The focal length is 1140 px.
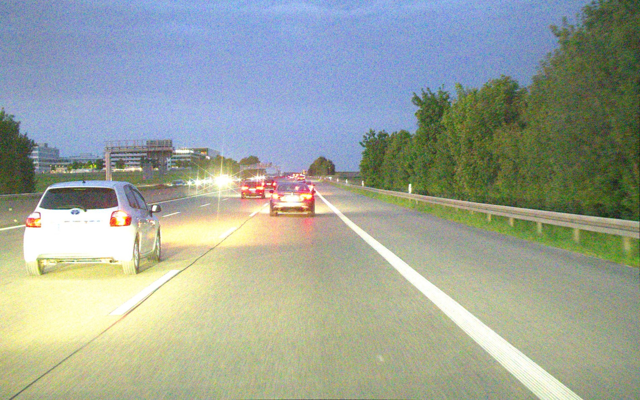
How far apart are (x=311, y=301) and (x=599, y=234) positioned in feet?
49.7

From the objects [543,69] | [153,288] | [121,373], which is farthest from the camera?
[543,69]

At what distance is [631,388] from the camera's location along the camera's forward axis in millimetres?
8406

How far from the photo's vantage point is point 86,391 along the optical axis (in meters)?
8.33

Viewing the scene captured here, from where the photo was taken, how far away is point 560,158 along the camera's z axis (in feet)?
126

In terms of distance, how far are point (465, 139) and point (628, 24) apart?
1370 inches

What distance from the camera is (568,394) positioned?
8.22 meters

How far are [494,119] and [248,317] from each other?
44199 millimetres

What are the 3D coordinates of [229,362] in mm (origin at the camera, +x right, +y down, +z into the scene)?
(-741, 1398, 9626)

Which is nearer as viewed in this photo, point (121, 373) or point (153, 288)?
point (121, 373)

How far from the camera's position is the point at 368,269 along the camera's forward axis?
19723 millimetres

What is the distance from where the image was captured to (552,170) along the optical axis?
139ft

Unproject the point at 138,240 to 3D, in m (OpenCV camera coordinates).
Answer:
(-2.70, 0.66, 17.19)

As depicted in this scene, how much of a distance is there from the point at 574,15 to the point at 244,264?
23626 mm

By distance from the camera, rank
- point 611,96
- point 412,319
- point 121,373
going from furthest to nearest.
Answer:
point 611,96
point 412,319
point 121,373

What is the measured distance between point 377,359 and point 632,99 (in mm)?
23773

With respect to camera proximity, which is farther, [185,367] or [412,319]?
[412,319]

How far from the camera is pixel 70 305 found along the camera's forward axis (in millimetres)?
13937

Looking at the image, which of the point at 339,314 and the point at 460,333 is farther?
the point at 339,314

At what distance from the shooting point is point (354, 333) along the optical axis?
37.9 ft

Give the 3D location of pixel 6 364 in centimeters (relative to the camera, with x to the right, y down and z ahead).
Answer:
(-258, 139, 945)

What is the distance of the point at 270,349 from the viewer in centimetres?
1047

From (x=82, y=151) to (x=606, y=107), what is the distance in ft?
67.6
